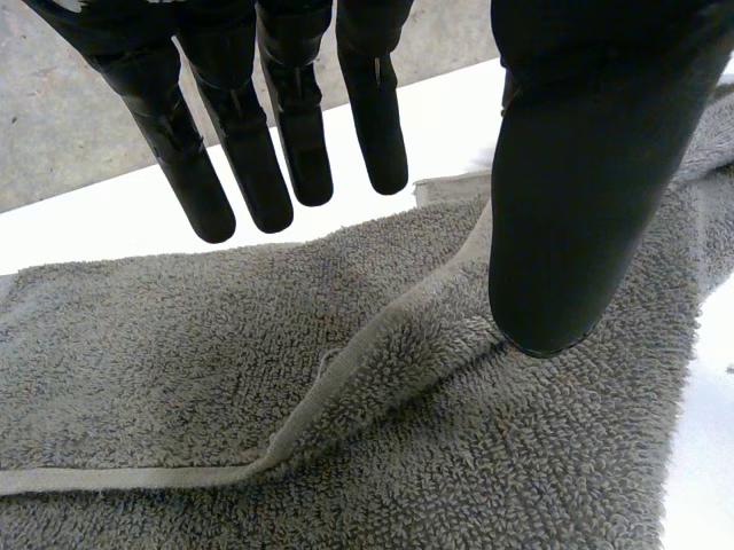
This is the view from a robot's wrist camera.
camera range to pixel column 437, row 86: 0.756 meters
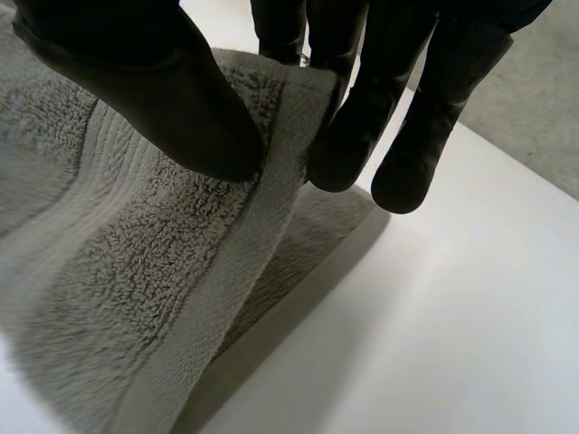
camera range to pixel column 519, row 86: 0.520 meters
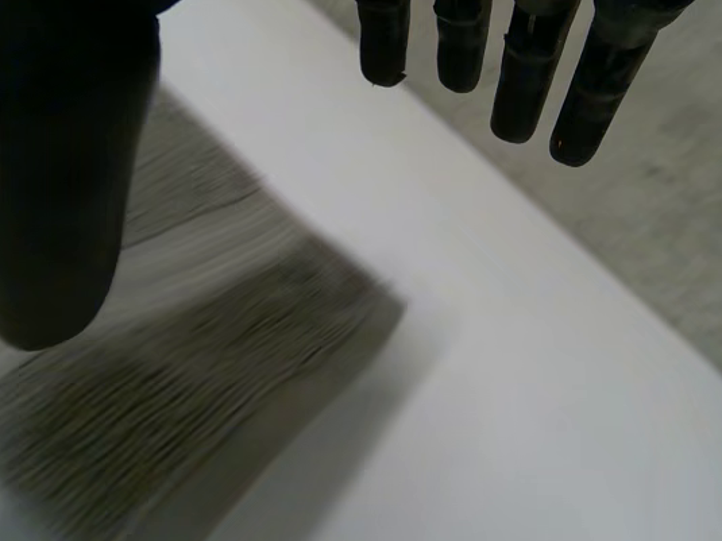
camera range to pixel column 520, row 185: 0.610 meters
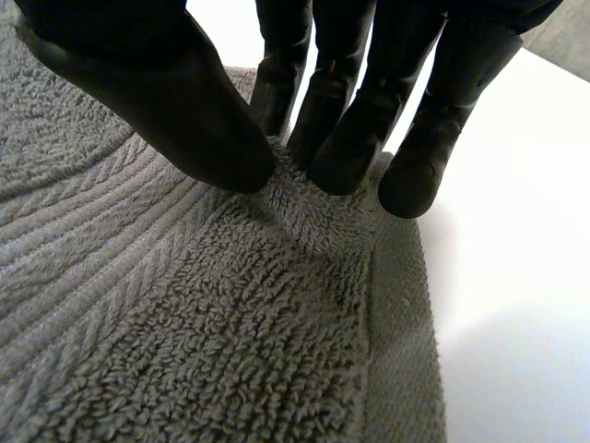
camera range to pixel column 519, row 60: 0.434 meters
